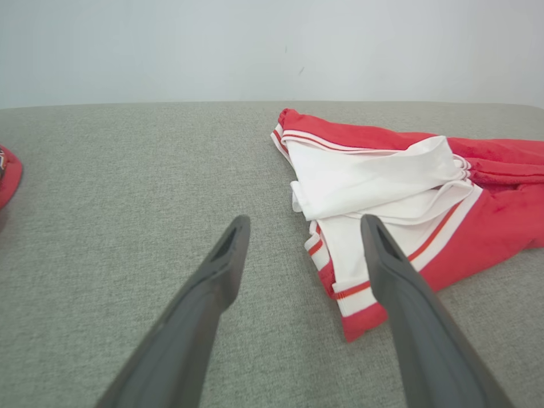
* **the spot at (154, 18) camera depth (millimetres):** 427
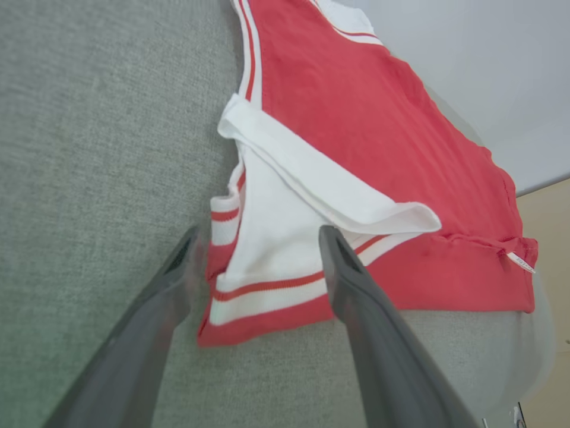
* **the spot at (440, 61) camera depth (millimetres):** 636
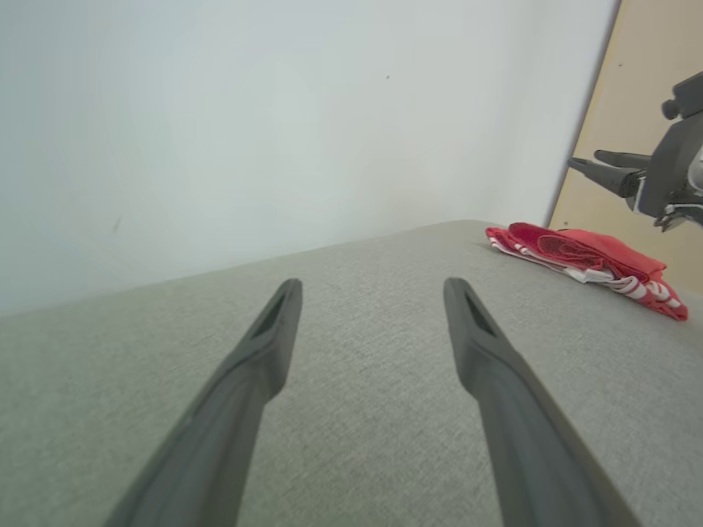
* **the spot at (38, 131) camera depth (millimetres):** 310
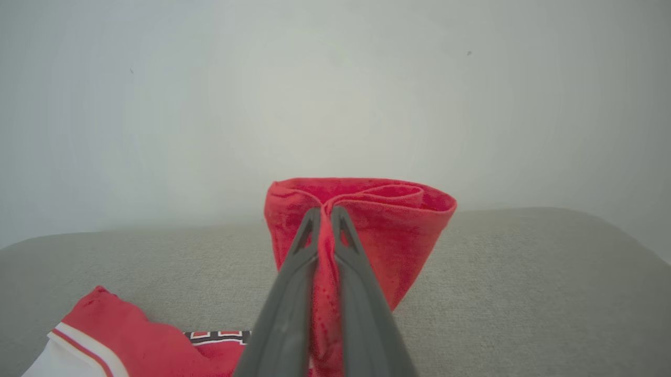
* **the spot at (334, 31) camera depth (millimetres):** 372
